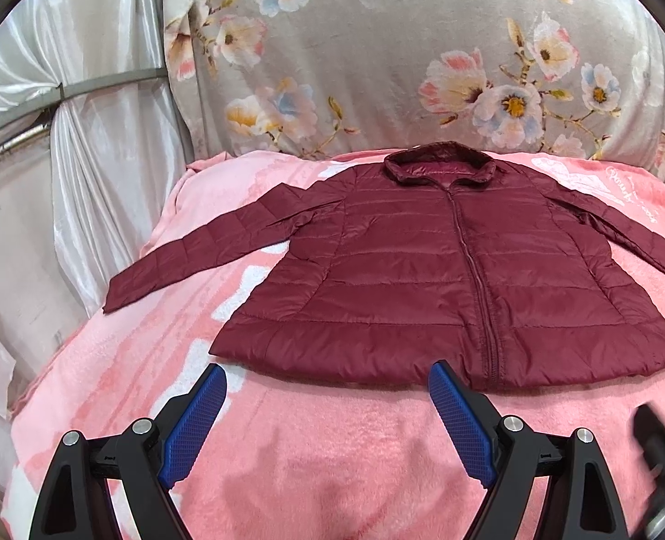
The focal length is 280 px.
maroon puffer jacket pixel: (418, 276)
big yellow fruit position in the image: no big yellow fruit in this image
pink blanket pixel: (309, 464)
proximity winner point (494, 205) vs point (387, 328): point (387, 328)
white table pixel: white table not visible
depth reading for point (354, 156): 741 millimetres
